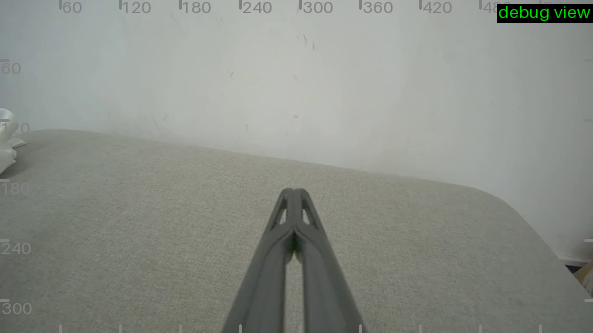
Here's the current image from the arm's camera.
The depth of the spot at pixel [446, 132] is 517 millimetres.
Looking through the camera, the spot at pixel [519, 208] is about 592 millimetres away.
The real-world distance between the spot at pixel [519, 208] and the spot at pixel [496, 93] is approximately 354 millimetres.
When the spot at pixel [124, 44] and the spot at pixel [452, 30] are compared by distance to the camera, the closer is the spot at pixel [452, 30].
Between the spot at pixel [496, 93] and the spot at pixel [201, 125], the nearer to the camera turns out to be the spot at pixel [496, 93].
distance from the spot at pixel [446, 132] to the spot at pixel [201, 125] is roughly 605 millimetres
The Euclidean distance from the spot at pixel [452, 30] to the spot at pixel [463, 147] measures 262 millimetres.
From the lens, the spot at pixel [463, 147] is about 530 millimetres away.
